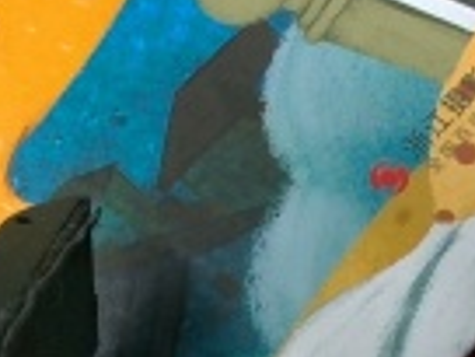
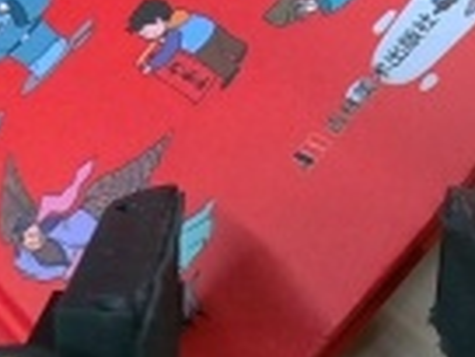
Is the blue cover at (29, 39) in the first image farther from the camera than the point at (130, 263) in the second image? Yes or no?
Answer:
yes
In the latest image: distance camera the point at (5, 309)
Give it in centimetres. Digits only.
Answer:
11.1
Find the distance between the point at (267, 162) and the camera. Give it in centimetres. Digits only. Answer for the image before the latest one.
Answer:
10.4
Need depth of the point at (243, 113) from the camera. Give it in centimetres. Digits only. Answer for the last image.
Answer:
10.8
